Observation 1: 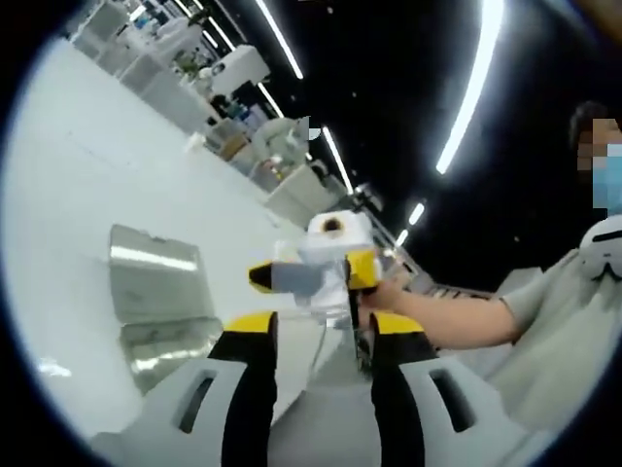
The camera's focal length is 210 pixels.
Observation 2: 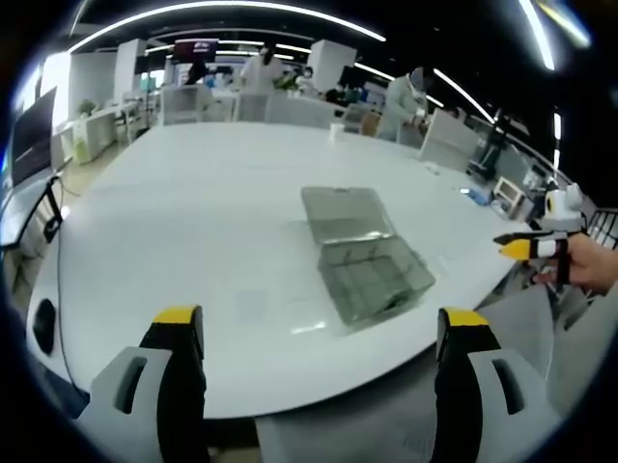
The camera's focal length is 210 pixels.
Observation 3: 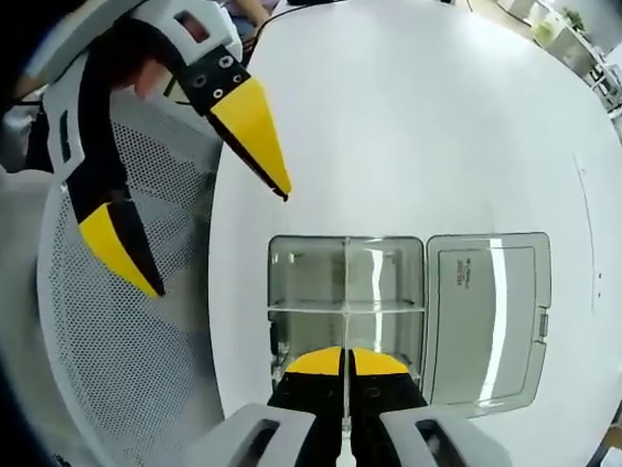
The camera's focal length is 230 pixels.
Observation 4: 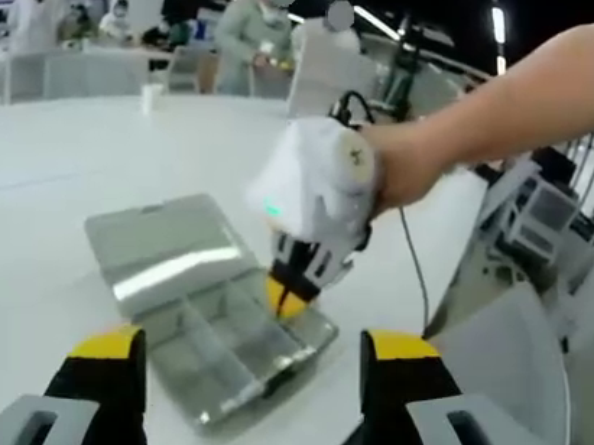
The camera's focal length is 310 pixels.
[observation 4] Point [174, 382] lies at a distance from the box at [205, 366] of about 0.04 meters.
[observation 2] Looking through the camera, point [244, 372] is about 0.18 meters away.
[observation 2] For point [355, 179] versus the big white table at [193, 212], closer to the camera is the big white table at [193, 212].
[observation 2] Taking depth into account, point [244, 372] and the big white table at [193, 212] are 0.32 meters apart.
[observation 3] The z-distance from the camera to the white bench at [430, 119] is 0.23 meters.
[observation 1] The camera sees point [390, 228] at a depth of 5.48 meters.
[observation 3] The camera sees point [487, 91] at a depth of 0.23 meters.
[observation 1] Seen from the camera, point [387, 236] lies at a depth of 5.41 meters.
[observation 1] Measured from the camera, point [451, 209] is 3.24 meters away.
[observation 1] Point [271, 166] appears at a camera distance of 1.49 meters.
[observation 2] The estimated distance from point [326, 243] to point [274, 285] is 0.10 meters.
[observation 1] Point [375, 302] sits 0.25 meters from the camera.
